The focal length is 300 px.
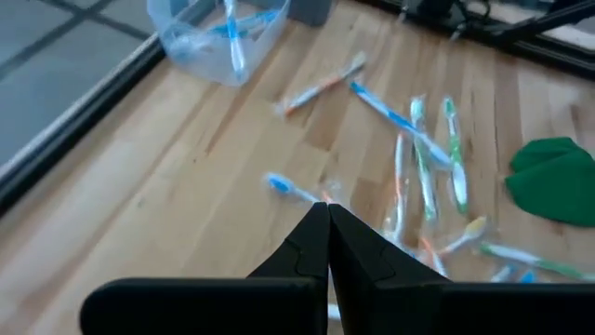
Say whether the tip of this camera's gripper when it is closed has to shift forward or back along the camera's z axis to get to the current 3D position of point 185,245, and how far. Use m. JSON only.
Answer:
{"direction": "forward", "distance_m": 0.194}

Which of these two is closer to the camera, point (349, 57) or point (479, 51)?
point (349, 57)

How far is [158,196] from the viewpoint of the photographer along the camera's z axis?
1.072 ft

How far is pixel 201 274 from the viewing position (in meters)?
0.291

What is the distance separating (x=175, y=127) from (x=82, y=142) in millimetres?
104

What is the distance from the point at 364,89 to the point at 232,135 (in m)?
0.210

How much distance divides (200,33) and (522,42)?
592 mm

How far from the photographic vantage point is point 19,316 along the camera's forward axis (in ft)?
0.829

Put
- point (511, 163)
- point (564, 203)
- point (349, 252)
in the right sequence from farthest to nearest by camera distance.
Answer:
point (511, 163) → point (564, 203) → point (349, 252)

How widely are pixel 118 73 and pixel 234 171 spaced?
208 millimetres

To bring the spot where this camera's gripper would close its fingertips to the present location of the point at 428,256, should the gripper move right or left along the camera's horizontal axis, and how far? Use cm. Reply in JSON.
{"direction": "right", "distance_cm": 12.8}

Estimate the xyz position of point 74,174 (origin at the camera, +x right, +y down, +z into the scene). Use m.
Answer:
(-0.246, 0.004, 0.327)

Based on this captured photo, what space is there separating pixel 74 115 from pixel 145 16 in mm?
1831

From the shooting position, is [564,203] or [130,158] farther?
[564,203]

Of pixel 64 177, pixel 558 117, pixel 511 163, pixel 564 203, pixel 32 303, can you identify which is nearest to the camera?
pixel 32 303

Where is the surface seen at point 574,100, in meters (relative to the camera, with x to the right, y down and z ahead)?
(0.486, -0.124, 0.528)

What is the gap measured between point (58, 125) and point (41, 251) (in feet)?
0.477

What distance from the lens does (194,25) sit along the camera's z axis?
18.64 inches

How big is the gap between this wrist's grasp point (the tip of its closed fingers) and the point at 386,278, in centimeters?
5.2

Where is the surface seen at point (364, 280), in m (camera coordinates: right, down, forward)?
(0.014, 0.023, 0.064)

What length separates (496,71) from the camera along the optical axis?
54.3 cm

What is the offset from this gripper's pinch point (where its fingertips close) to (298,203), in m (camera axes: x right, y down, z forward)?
(-0.011, 0.019, 0.236)

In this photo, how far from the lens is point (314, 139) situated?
39.9 centimetres

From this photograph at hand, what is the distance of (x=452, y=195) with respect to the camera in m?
0.379

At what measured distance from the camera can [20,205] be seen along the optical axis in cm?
30.1

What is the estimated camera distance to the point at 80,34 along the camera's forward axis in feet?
5.417

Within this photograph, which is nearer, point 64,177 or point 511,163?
point 64,177
